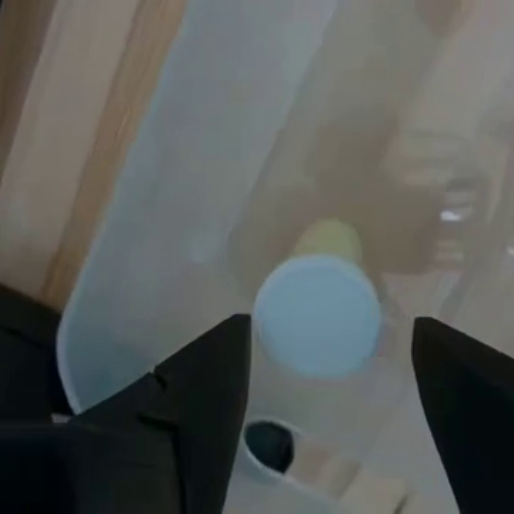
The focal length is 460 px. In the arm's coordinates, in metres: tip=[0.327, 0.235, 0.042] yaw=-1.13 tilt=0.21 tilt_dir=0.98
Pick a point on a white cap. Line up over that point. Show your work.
White cap: pixel (313, 309)
Going straight down, the gripper lands at: (341, 341)
Offset right in the picture ≈ -0.006 m
Offset up in the picture ≈ 0.010 m
Picture right, in the arm's axes = (cos(yaw), sin(yaw)) = (cos(-1.13), sin(-1.13)) = (0.427, -0.904)
Picture up, in the arm's axes = (-sin(yaw), cos(yaw)) = (0.904, 0.427)
Move = offset right × picture right + offset up × picture up = -0.006 × (0.427, -0.904) + 0.010 × (0.904, 0.427) = (0.006, 0.010) m
New position = tip + move = (0.327, 0.235) + (0.006, 0.010) = (0.333, 0.245) m
Distance to move = √(0.006² + 0.010²) = 0.012 m
Lined up to begin with (within 0.02 m)? 0.012 < 0.02, so yes
